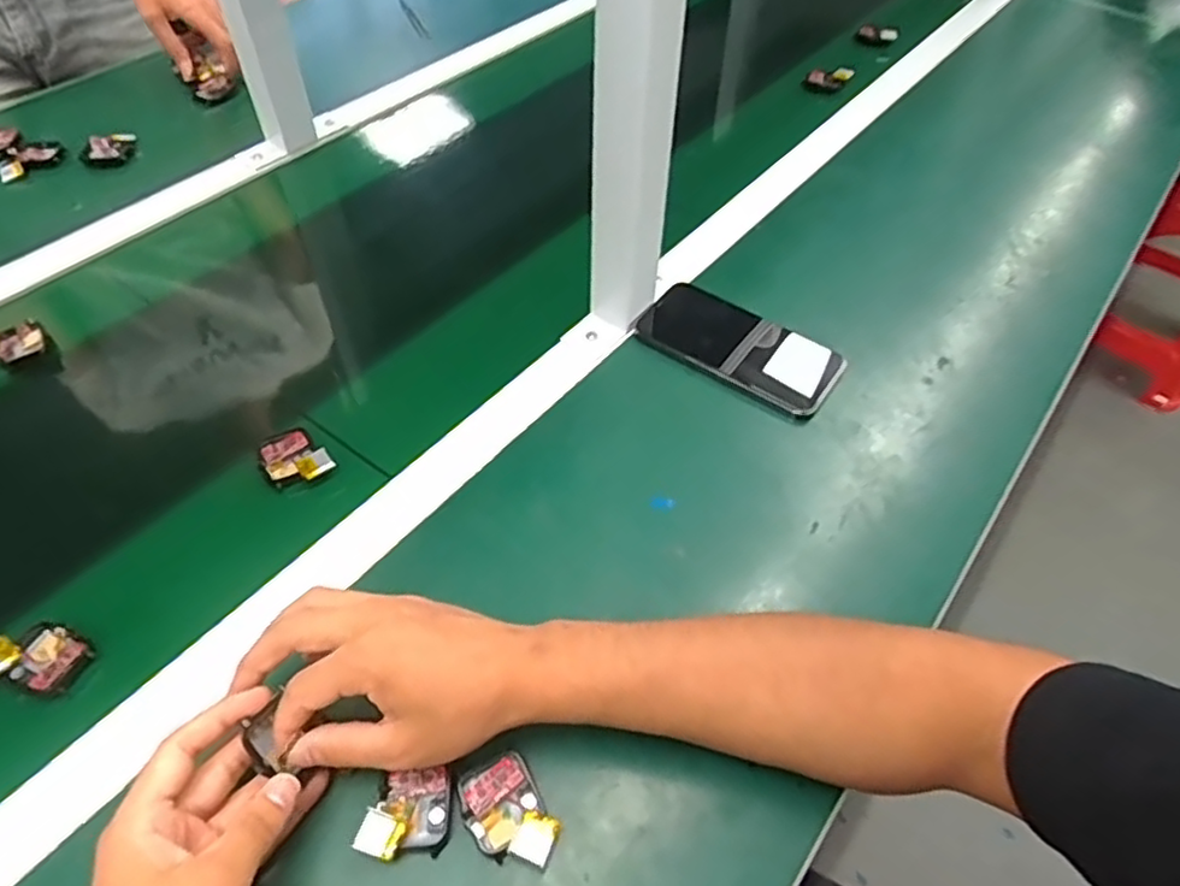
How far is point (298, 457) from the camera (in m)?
0.52
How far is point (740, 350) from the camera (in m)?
0.60
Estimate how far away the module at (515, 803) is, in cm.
38.1
